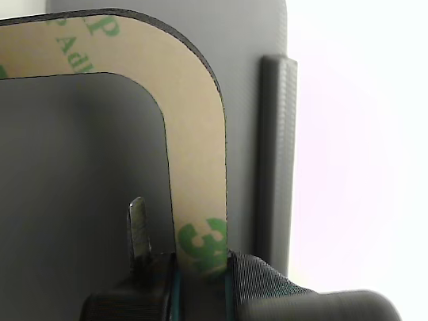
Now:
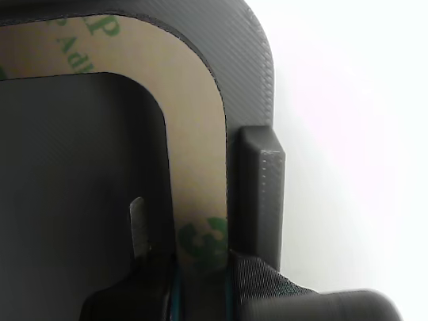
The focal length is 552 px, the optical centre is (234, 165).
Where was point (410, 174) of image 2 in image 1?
[400, 124]
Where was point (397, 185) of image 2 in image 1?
[389, 132]
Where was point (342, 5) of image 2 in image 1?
out of view
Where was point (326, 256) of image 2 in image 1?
[330, 194]
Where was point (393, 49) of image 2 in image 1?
[382, 17]
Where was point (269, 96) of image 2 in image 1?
[283, 30]
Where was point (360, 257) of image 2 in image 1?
[359, 198]
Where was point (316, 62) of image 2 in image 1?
[319, 25]
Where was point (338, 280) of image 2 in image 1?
[340, 218]
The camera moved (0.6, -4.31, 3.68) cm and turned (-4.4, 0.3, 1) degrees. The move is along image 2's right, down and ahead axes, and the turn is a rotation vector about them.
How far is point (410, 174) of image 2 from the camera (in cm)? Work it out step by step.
In image 1: (400, 124)
Lens distortion: too large to triangulate
Estimated depth ≈ 20.7 cm
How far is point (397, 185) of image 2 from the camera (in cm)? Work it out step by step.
In image 1: (389, 132)
Lens distortion: too large to triangulate
Estimated depth ≈ 20.8 cm
